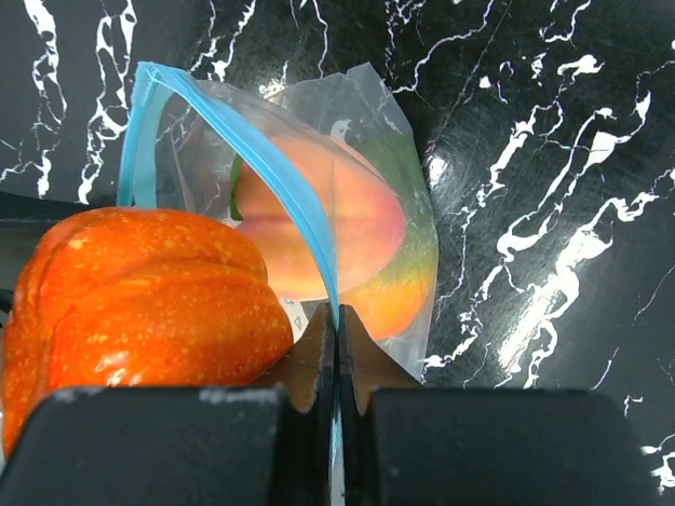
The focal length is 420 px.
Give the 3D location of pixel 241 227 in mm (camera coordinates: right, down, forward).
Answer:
(-38, -10, 167)

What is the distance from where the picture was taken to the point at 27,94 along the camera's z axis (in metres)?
0.296

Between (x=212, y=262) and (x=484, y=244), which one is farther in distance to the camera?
(x=484, y=244)

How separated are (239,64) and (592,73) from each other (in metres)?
0.211

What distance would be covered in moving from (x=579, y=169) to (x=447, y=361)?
0.506 ft

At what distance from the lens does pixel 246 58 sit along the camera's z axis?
267mm

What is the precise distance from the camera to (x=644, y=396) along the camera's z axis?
289mm

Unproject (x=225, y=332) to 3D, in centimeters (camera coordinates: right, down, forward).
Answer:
(-2.2, 1.6, 8.4)

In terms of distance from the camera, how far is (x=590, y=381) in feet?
0.956

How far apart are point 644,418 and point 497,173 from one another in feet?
0.678

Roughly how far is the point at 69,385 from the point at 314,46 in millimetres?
241

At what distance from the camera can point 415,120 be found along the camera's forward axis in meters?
0.262

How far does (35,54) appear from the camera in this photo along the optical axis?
0.287 meters

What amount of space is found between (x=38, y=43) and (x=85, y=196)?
10.4cm

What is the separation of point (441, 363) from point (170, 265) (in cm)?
25.7

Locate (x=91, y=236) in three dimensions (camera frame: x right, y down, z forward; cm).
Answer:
(-4.9, -0.3, 8.4)

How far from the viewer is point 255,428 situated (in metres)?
0.032

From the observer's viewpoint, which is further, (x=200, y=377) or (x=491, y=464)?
(x=200, y=377)

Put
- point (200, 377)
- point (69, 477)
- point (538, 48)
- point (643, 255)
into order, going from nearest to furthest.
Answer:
1. point (69, 477)
2. point (200, 377)
3. point (538, 48)
4. point (643, 255)

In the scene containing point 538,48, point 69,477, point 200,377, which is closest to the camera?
point 69,477

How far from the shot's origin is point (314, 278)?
0.174m

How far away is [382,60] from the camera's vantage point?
0.838ft
